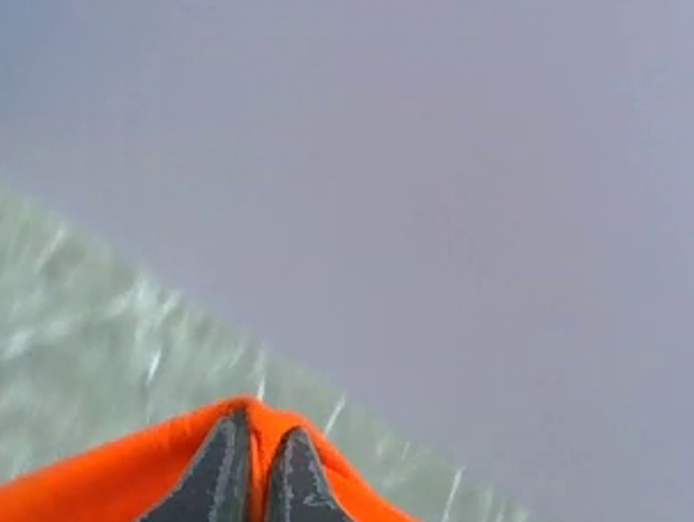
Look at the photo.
depth to point (74,141): 62.2 centimetres
nearer the camera, point (552,277) or point (534,412): point (552,277)
more distant of point (129,238) / point (419,495): point (419,495)
point (672,495) observed depth: 85.4 centimetres
